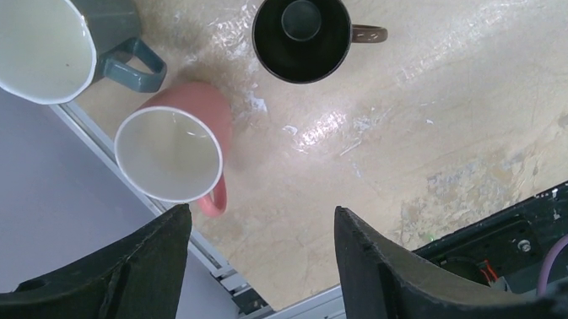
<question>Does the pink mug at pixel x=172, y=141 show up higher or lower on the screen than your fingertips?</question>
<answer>In the shot, the pink mug at pixel x=172, y=141 appears higher than the fingertips.</answer>
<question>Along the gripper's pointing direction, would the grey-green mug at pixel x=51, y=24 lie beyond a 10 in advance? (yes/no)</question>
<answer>no</answer>
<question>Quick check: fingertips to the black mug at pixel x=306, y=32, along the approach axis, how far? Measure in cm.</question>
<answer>21.0 cm along the approach axis.</answer>
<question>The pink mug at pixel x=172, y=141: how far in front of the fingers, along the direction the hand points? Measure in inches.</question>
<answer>6.2 in more.</answer>
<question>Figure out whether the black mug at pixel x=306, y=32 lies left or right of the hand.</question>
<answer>Going by the photo, right.</answer>
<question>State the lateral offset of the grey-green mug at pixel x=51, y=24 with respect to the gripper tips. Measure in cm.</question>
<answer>Just about 16.0 cm left.</answer>
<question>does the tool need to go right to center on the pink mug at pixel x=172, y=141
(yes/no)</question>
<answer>no</answer>
